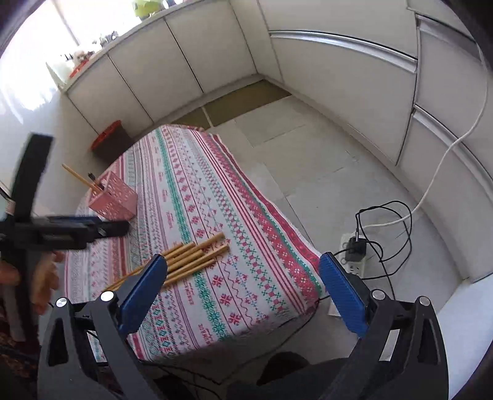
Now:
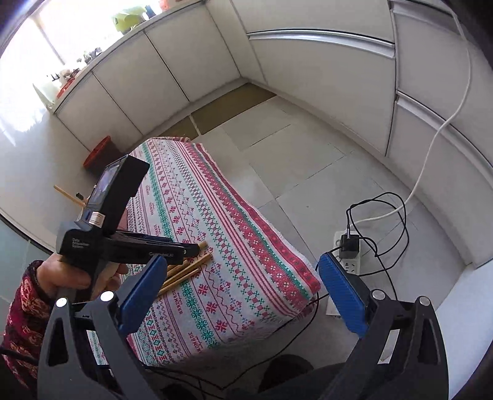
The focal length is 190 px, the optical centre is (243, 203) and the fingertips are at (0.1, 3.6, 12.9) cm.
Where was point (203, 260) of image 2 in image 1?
[219, 251]
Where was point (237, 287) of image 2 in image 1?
[254, 280]
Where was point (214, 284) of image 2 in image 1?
[229, 276]
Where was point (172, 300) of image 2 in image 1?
[183, 290]
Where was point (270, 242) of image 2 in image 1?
[289, 238]
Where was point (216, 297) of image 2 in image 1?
[231, 289]
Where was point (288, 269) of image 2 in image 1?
[305, 265]
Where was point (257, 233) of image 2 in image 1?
[275, 228]
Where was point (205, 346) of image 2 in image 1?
[216, 338]
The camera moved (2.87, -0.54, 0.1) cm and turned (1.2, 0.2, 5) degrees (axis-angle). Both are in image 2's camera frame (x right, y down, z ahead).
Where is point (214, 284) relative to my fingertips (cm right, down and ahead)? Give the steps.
Same point in image 1: (229, 276)
Lens distortion: too large to triangulate
Depth by eye: about 23.4 cm
Right of the camera: about -3.9 cm
Down from the camera: about 10.9 cm
From the fingertips = (right, down, depth) - fingertips = (-3.9, 10.9, 23.4) - (0.1, 3.6, 12.9) = (-4.0, 7.3, 10.5) cm
If I closed now, would that point be between the fingertips? no
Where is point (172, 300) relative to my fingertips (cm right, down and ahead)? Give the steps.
Same point in image 1: (183, 290)
Lens distortion: too large to triangulate
Depth by eye: about 24.1 cm
Right of the camera: about -10.6 cm
Down from the camera: about 14.5 cm
From the fingertips = (right, down, depth) - fingertips = (-10.6, 14.5, 24.1) - (0.1, 3.6, 12.9) = (-10.7, 10.9, 11.2) cm
If I closed now, would that point be between the fingertips? no
